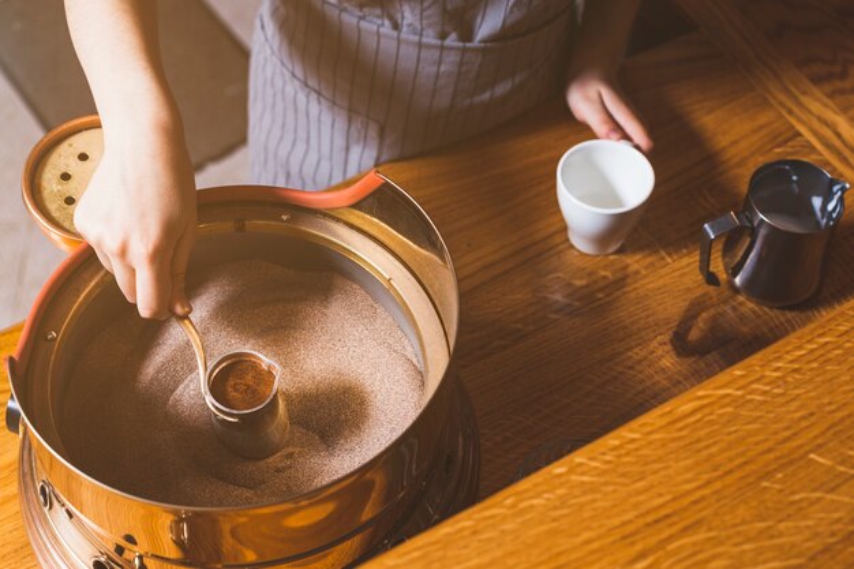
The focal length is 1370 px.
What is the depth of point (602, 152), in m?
1.082
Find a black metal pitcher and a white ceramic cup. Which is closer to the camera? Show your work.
Black metal pitcher: at (778, 234), depth ≈ 97.9 cm
White ceramic cup: at (603, 193), depth ≈ 109.3 cm
Depths: 97.9 < 109.3
Answer: black metal pitcher
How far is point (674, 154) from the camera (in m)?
1.121
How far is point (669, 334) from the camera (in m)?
1.025
